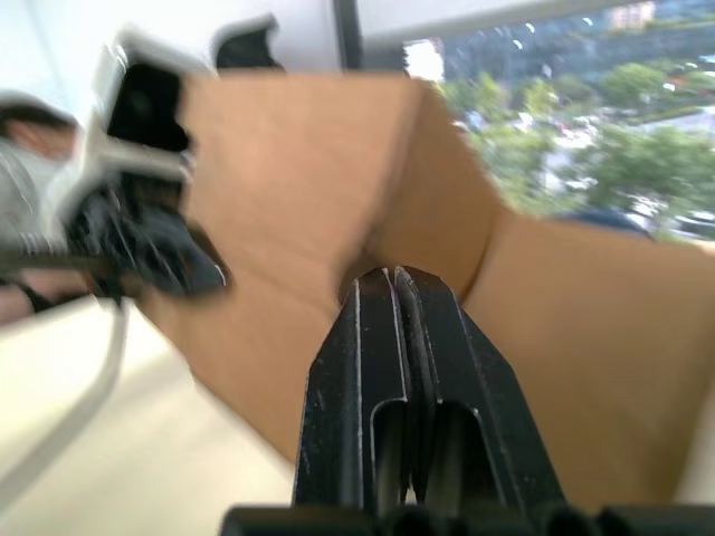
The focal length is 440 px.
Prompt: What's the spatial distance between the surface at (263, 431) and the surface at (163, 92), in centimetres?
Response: approx 13.8 centimetres

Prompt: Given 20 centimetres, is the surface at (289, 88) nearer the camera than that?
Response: yes

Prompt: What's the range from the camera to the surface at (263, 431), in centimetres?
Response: 12.1 centimetres.

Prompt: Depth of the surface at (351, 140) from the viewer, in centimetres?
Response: Approximately 10.1 centimetres.

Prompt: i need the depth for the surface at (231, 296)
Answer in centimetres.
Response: Roughly 13.2 centimetres from the viewpoint.

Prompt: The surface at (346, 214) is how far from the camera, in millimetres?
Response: That's 99 millimetres.

